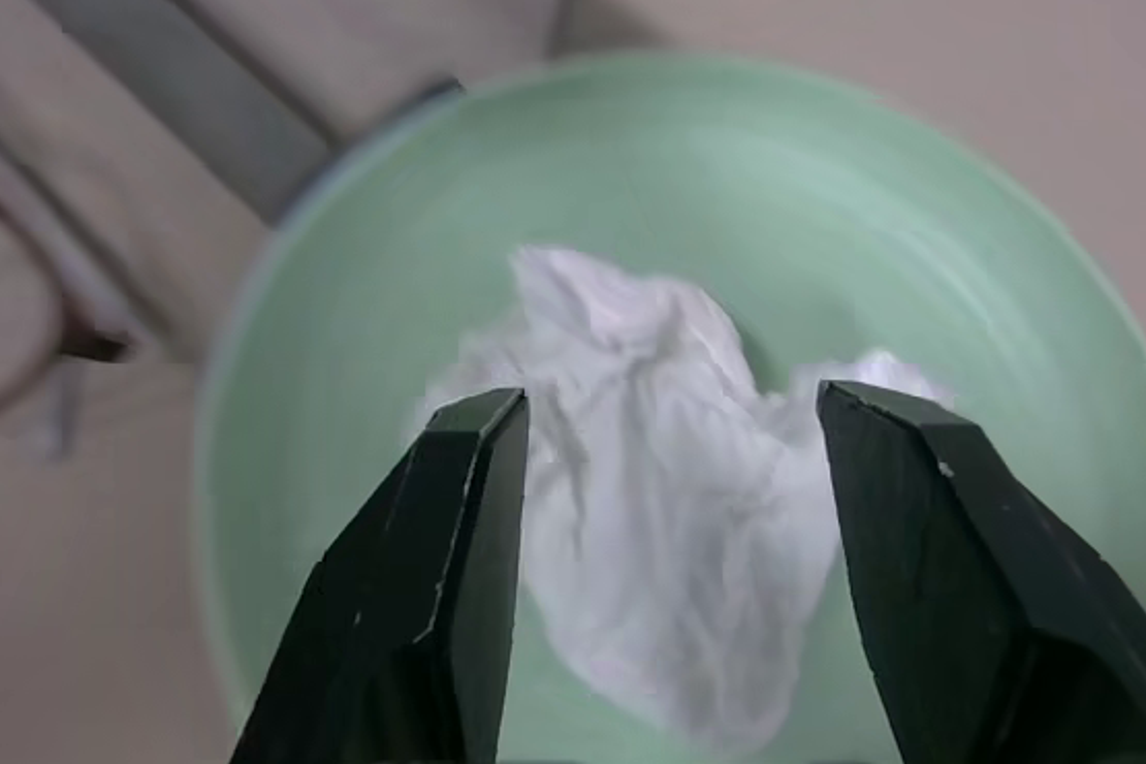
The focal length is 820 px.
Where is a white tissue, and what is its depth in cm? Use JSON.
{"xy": [680, 521], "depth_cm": 15.1}
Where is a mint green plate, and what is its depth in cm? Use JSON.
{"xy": [841, 226], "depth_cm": 19.1}
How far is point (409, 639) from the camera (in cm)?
6.0
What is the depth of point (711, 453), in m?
0.16
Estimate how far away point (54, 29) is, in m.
0.20
